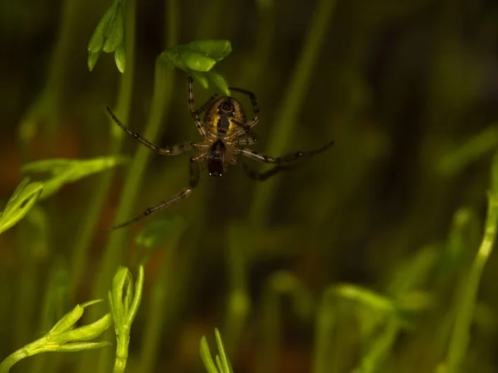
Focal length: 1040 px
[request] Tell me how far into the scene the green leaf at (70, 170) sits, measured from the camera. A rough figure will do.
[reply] Its depth is about 9 cm.
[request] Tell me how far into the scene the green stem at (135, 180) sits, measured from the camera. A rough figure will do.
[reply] Its depth is about 9 cm.
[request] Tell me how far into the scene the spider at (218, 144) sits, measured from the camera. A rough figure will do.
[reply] Its depth is about 10 cm.
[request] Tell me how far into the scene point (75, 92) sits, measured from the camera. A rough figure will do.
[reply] Its depth is about 12 cm.
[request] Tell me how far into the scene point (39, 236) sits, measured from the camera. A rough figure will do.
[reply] Its depth is about 10 cm.
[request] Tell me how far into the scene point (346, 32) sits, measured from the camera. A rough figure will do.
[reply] Its depth is about 12 cm.
